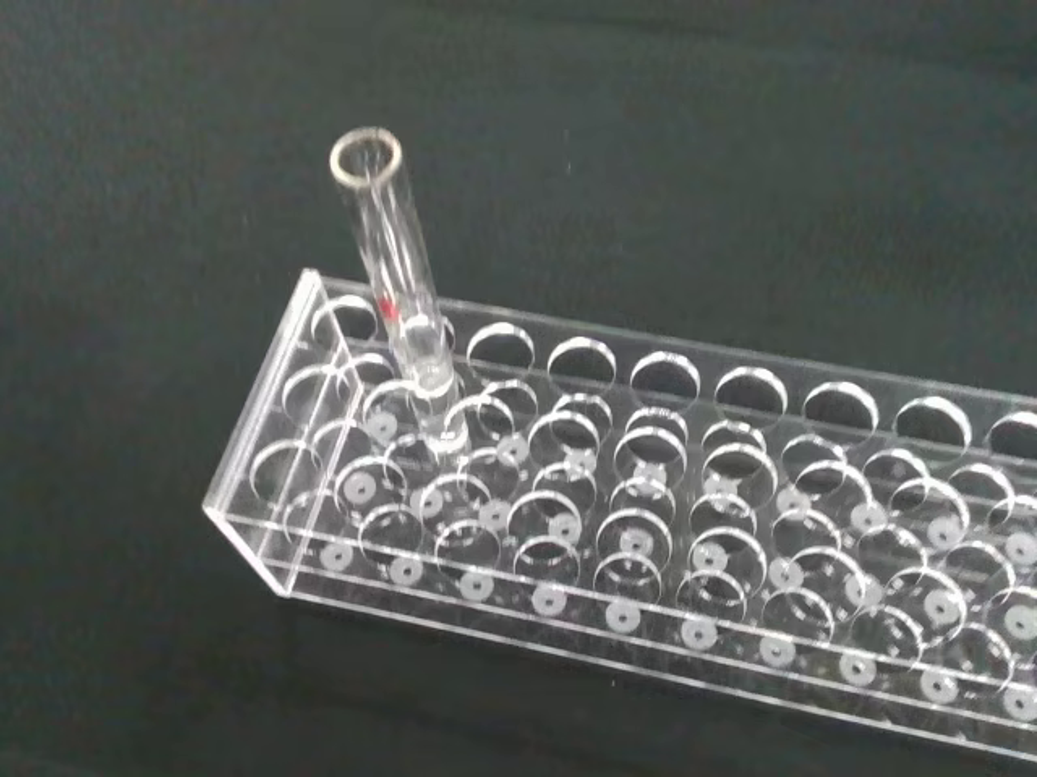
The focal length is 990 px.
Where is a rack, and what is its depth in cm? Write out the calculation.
Position in the image: (679, 549)
Edge pixels: (611, 665), (684, 343)
Span in the image = sqrt((684 - 611)^2 + (665 - 343)^2) = 330 px
True span: about 10.4 cm
Depth = focal length * true span / span in the image = 990 * 10.4 / 330 = 31.2 cm
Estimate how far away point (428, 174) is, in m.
0.410
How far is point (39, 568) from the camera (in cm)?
33.2
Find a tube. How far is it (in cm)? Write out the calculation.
Position in the image: (396, 275)
Edge pixels: (367, 274), (426, 258)
Span in the image = sqrt((426 - 367)^2 + (274 - 258)^2) = 61 px
True span: about 1.5 cm
Depth = focal length * true span / span in the image = 990 * 1.5 / 61 = 24.3 cm
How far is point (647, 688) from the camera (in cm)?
30.5
